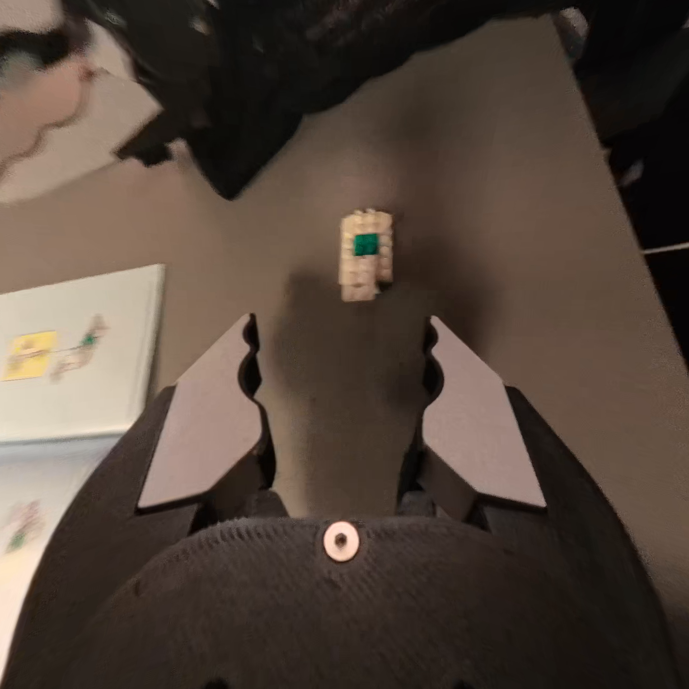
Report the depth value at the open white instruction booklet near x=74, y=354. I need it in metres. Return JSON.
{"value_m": 0.216}
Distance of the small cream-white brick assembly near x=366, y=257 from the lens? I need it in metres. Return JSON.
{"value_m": 0.181}
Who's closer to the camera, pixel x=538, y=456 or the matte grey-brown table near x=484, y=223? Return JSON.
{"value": "pixel x=538, y=456"}
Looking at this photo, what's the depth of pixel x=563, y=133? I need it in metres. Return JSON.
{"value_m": 0.185}
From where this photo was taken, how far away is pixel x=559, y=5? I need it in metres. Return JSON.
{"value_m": 0.212}
